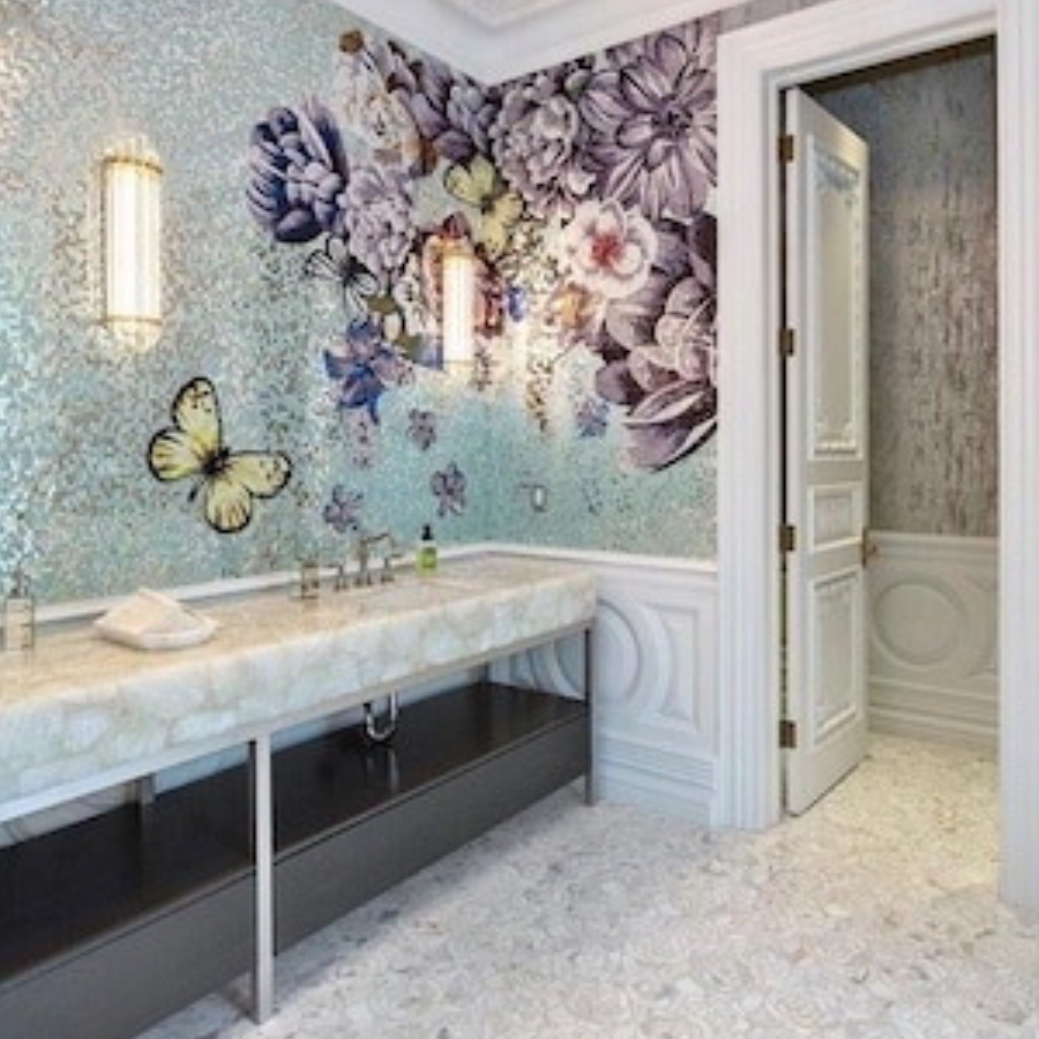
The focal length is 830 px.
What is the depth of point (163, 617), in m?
1.886
